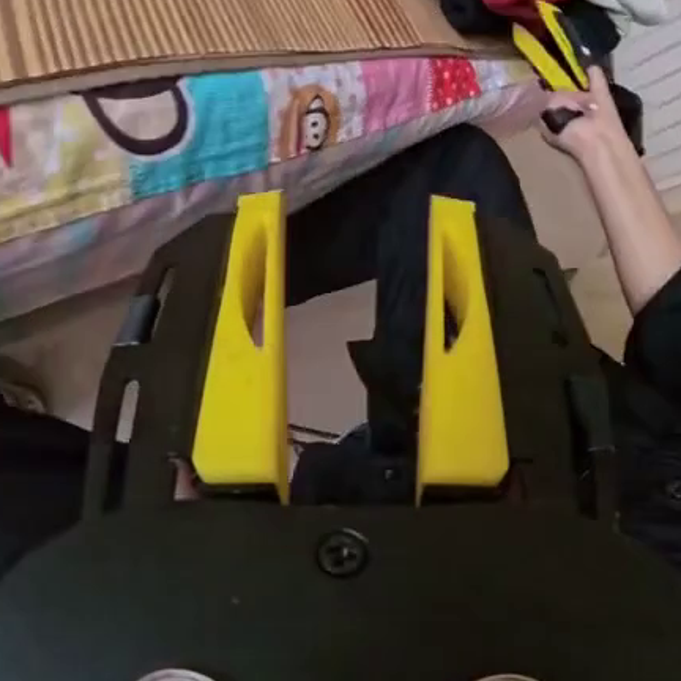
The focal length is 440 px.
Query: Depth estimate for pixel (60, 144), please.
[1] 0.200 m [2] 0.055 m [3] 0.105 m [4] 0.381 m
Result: [1]
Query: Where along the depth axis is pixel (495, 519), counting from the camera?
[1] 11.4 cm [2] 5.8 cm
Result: [2]
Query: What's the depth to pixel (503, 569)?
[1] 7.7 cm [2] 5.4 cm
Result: [2]
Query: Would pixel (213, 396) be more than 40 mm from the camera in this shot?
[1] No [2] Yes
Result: [2]
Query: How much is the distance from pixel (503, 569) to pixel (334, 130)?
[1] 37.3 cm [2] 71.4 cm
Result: [1]
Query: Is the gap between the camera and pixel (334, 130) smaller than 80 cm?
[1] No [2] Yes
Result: [2]
